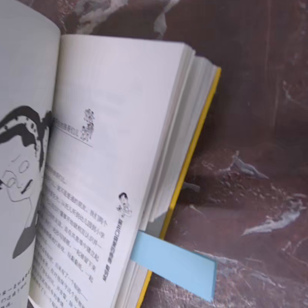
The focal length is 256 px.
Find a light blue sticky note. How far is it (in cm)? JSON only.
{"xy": [174, 265], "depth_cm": 14.1}
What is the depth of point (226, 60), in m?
0.16
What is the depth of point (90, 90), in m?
0.17
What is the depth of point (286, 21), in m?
0.14
